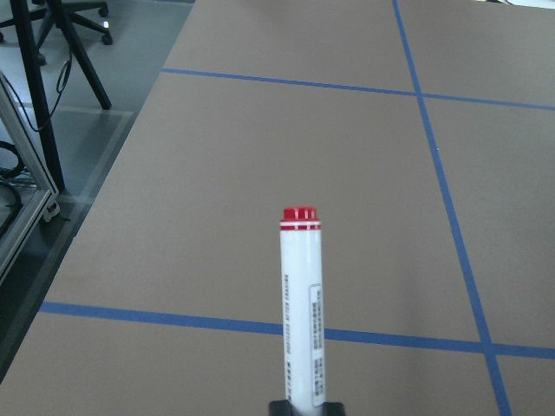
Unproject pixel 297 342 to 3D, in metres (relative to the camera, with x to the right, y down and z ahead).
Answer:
(0.007, 0.049, 0.148)

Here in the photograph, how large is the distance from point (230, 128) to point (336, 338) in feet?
1.037

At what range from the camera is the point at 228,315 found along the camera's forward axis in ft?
1.236

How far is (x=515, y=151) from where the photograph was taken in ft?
1.820

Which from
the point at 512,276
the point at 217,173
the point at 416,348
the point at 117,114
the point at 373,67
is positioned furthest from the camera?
the point at 117,114

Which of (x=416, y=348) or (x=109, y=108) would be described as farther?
(x=109, y=108)

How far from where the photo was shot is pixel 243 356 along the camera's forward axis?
0.353m

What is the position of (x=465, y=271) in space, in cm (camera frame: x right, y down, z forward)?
(19.7, 6.5, 42.3)

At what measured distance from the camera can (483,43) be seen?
749mm

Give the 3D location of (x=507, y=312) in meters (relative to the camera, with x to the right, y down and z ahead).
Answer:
(0.226, 0.101, 0.395)

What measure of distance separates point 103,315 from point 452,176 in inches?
17.05

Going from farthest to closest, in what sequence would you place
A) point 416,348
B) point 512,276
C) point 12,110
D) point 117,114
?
point 117,114, point 12,110, point 512,276, point 416,348

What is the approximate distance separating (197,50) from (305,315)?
62.8cm

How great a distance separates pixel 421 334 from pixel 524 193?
0.255 m

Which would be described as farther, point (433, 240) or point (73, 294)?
point (433, 240)

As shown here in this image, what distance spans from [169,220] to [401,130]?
13.52 inches

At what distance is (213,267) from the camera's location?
410 mm

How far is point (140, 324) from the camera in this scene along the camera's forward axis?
1.205 feet

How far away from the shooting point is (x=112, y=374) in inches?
13.29

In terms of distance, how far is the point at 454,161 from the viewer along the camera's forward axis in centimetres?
53.3

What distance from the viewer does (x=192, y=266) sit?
16.10 inches

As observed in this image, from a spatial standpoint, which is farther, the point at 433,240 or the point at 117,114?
the point at 117,114

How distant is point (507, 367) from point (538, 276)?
0.119 m
